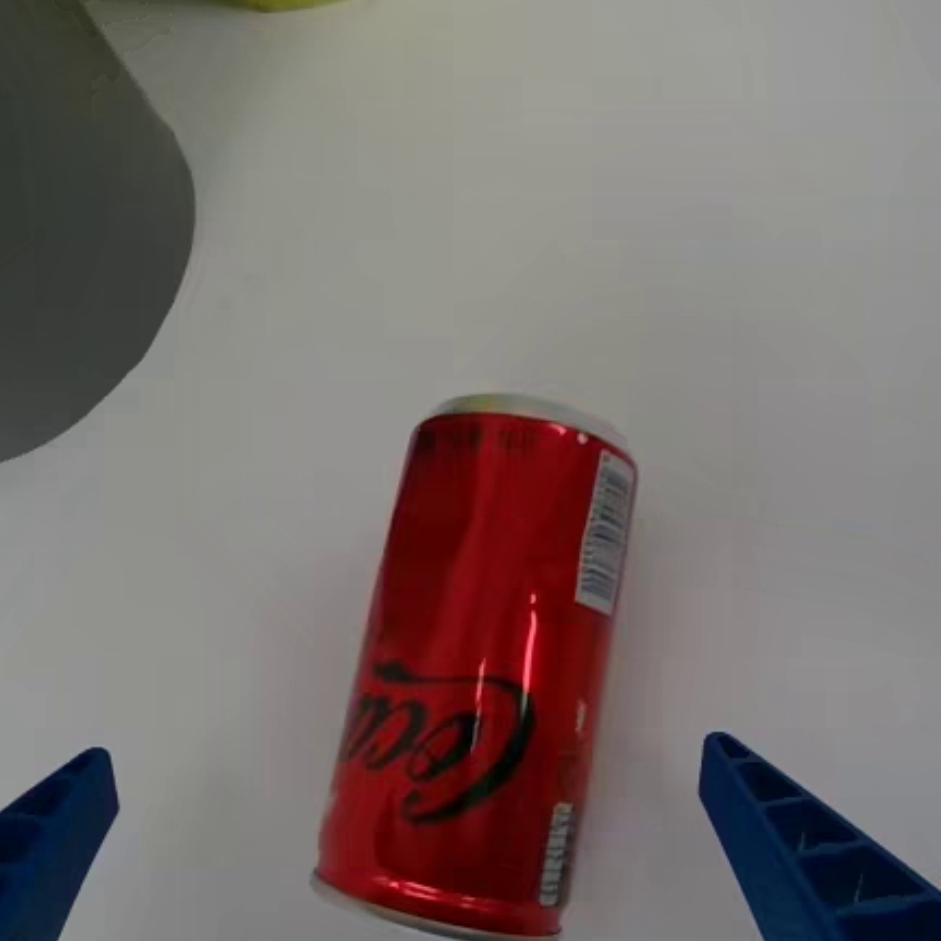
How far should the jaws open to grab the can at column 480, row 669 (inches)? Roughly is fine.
approx. 2 inches
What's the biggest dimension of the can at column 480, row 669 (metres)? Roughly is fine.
approx. 0.10 metres
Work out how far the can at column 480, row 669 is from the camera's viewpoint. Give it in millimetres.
approx. 161 millimetres
